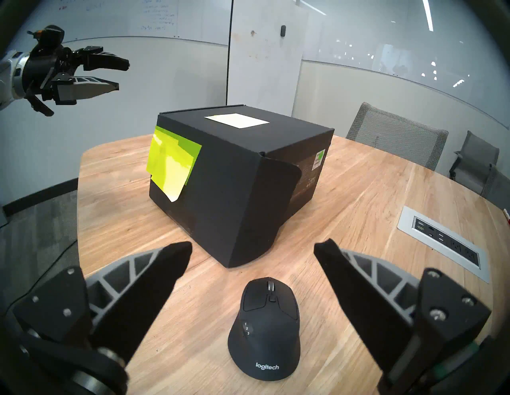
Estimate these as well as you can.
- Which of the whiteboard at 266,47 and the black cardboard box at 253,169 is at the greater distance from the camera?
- the whiteboard
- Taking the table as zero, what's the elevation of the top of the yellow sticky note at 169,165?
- 4.7 inches
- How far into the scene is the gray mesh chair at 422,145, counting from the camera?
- 30.2 inches
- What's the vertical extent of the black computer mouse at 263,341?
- 1.6 inches
